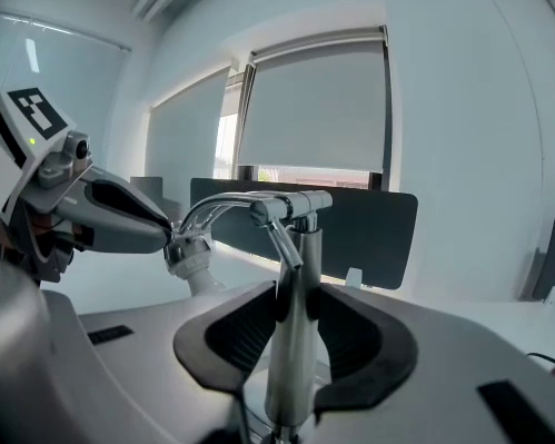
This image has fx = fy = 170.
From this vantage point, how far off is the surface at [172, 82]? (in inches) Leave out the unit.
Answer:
38.3
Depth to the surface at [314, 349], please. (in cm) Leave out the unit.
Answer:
10.9
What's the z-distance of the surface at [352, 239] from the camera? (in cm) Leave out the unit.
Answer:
38.3
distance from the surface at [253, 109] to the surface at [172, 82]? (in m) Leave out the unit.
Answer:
0.867
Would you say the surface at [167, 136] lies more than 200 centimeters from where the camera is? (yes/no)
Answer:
no
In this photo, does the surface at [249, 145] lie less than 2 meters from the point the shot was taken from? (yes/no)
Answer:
yes
